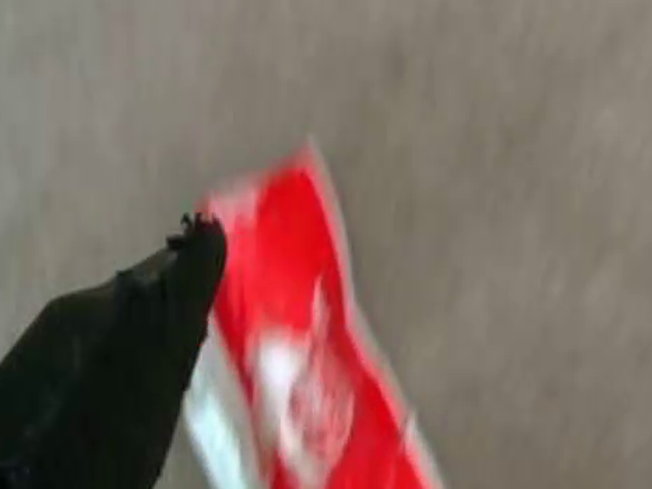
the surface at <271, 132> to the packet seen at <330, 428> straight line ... 5 inches
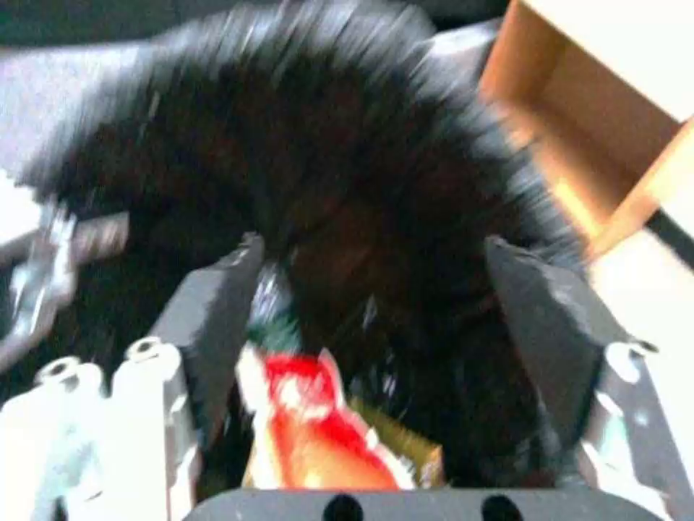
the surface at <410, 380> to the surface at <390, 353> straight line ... 1 inch
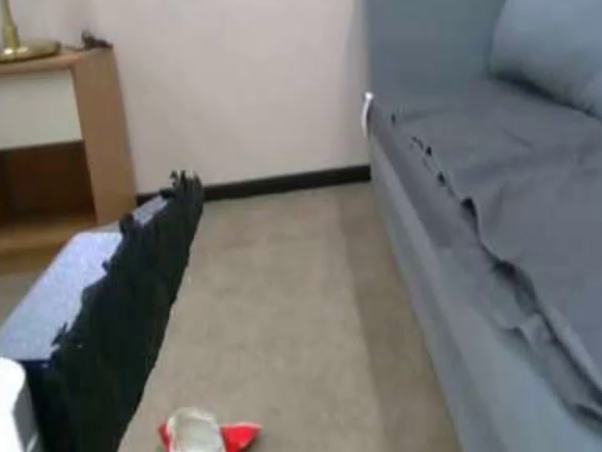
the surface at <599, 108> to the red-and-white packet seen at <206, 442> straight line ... 35 inches
